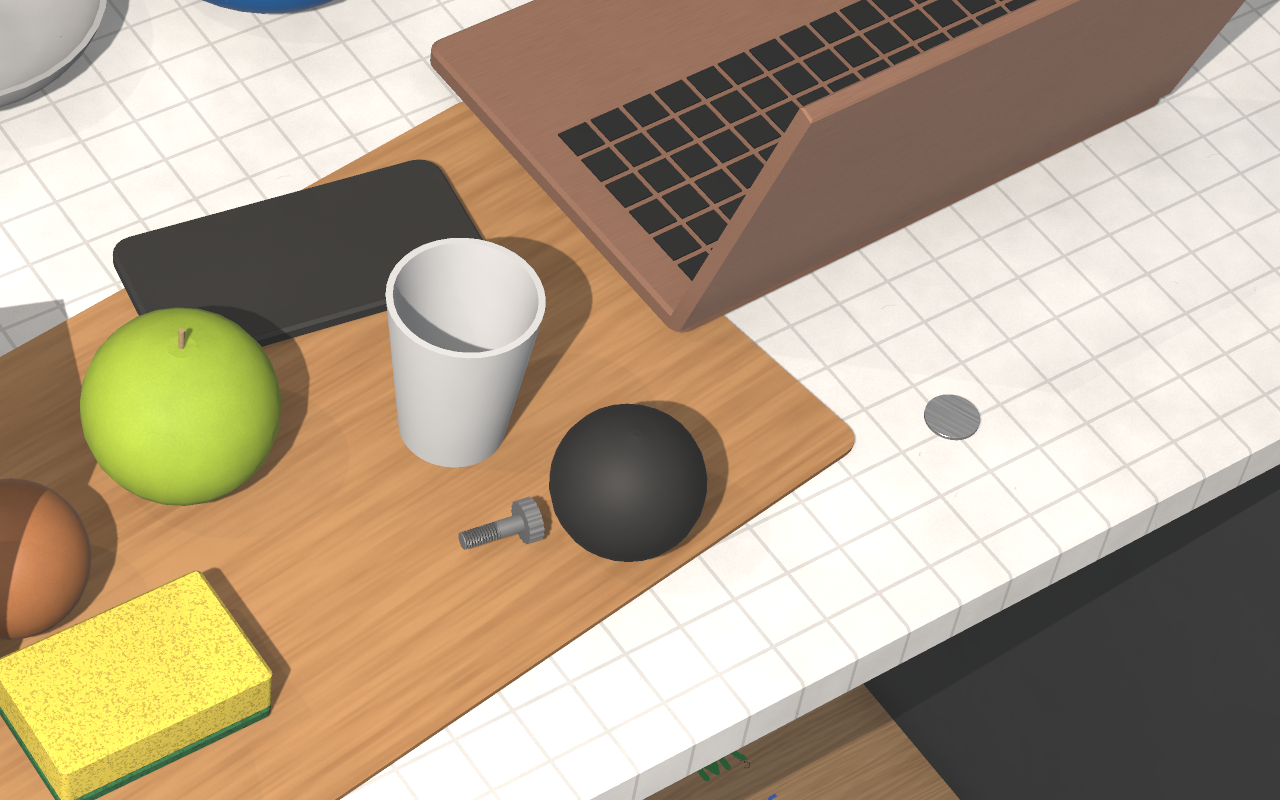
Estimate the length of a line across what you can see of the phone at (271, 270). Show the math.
Real span ≈ 16.1 cm
Endpoints: (135, 307), (469, 217)
Span in pixels = √((469 − 135)² + (307 − 217)²) = 346 px
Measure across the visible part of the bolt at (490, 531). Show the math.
Real span ≈ 3.6 cm
Endpoints: (459, 541), (541, 516)
Span in pixels = √((541 − 459)² + (541 − 516)²) = 86 px
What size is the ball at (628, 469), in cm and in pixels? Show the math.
Real span ≈ 6.5 cm
Endpoints: (628, 404), (628, 561)
Span in pixels = 561 − 404 = 157 px
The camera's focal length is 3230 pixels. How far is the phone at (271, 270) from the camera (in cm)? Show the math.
Distance = focal length × real span / span in pixels = 3230 × 16.1 / 346 = 150.3 cm
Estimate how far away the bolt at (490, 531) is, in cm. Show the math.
Distance = focal length × real span / span in pixels = 3230 × 3.6 / 86 = 135.2 cm
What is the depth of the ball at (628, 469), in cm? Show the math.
Distance = focal length × real span / span in pixels = 3230 × 6.5 / 157 = 133.7 cm
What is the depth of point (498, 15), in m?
1.562
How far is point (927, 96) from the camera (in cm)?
135.1
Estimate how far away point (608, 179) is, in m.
1.500
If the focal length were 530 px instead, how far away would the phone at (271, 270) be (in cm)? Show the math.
Distance = focal length × real span / span in pixels = 530 × 16.1 / 346 = 24.7 cm
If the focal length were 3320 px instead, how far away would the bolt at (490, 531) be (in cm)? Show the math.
Distance = focal length × real span / span in pixels = 3320 × 3.6 / 86 = 139.0 cm
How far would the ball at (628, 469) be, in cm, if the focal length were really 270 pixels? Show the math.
Distance = focal length × real span / span in pixels = 270 × 6.5 / 157 = 11.2 cm
